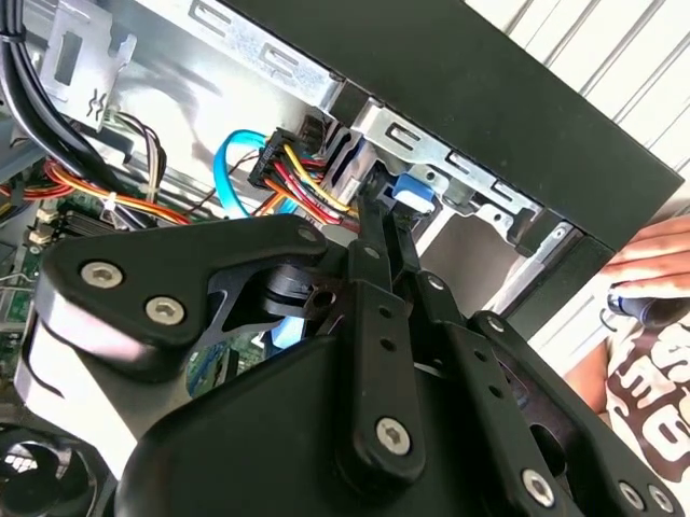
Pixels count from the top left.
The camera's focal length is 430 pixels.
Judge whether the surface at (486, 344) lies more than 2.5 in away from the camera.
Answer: yes
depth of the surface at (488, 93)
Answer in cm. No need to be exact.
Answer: 14 cm
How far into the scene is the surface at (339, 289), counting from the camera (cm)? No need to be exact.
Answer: 11 cm
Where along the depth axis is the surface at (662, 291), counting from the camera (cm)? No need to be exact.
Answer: 35 cm
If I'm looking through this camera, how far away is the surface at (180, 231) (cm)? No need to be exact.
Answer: 9 cm
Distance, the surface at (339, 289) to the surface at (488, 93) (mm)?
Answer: 81 mm
